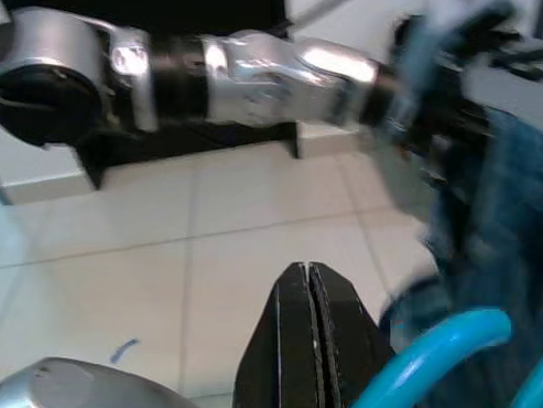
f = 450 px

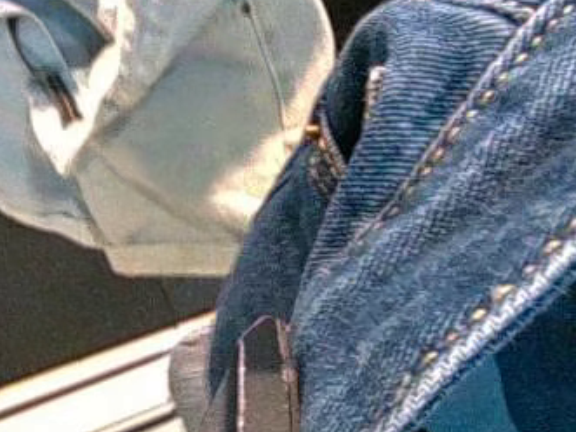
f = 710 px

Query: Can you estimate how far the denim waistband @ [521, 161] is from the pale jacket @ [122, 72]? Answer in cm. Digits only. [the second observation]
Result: 33.8
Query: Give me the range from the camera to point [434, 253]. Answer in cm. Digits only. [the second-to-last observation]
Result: 35.6
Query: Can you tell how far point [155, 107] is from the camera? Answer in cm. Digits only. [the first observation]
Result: 29.1
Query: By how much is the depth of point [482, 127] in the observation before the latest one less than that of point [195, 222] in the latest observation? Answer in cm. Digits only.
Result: 16.4
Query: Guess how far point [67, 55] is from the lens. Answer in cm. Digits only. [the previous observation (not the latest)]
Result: 26.2
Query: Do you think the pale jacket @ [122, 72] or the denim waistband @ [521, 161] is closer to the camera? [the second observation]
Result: denim waistband
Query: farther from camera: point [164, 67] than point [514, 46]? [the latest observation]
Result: yes
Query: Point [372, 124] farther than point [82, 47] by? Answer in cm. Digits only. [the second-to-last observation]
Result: 5.3
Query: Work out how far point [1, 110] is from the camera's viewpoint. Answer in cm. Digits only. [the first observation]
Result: 26.6
